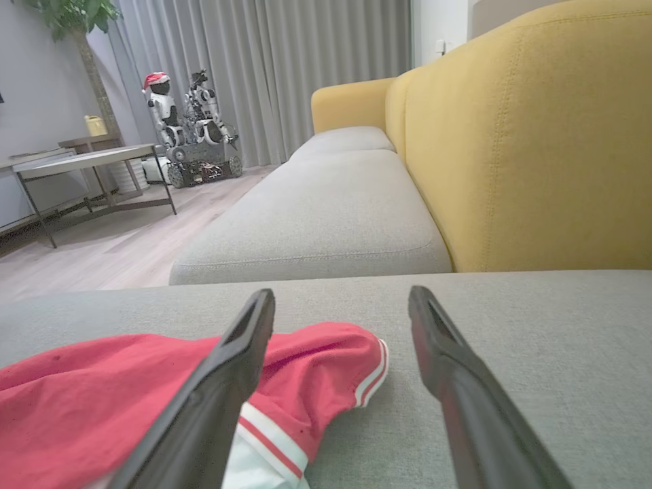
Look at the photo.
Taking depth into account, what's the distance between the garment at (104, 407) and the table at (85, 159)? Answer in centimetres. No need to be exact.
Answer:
I get 211 centimetres.
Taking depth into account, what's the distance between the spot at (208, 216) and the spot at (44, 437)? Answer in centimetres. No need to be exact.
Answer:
I get 211 centimetres.
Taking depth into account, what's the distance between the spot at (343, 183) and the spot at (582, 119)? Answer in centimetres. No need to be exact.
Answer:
I get 60 centimetres.
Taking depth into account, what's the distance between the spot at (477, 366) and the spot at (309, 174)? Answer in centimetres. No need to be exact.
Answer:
I get 108 centimetres.
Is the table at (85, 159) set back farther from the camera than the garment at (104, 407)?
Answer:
Yes
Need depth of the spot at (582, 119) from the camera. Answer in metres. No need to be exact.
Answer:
Approximately 0.43 metres.
